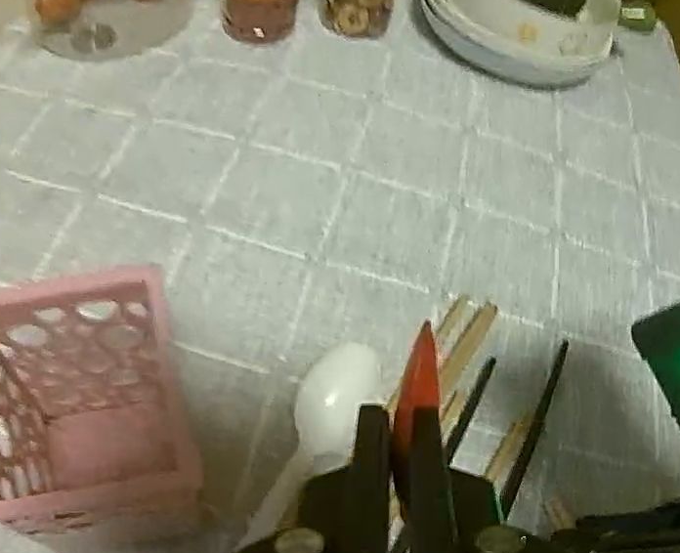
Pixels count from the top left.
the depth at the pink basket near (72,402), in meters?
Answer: 0.245 m
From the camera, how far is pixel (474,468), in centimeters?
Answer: 27.6 cm
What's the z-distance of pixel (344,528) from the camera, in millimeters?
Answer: 82 mm
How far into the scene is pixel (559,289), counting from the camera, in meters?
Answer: 0.346 m
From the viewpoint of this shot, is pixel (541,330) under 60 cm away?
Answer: Yes
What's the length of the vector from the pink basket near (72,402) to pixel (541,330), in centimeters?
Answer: 24.9 cm
